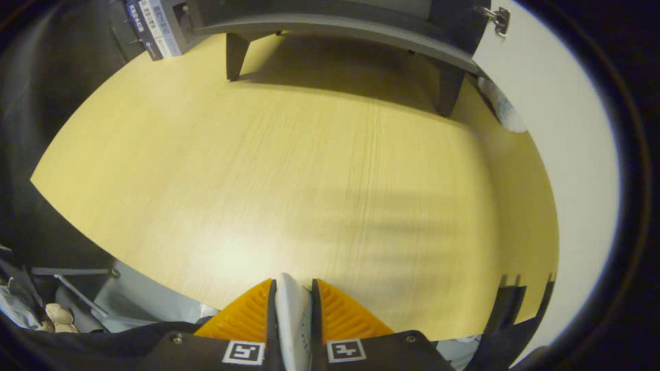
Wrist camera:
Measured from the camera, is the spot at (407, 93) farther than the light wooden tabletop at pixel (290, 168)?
yes

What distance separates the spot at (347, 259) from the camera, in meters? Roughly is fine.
Roughly 0.18 meters.

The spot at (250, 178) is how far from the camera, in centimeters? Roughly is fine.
21 centimeters or so.

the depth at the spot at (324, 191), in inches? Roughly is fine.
Somewhere near 8 inches.

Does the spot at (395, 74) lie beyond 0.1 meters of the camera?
yes

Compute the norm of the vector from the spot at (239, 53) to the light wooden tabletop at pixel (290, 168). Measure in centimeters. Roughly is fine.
About 21 centimeters.

